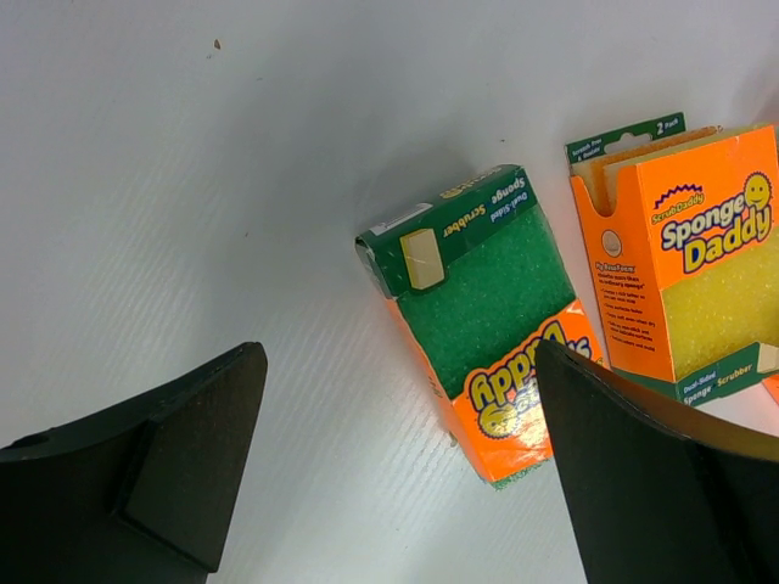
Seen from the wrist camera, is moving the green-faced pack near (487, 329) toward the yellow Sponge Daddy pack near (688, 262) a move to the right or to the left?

right

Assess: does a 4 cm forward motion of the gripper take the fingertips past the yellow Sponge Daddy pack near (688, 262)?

nope

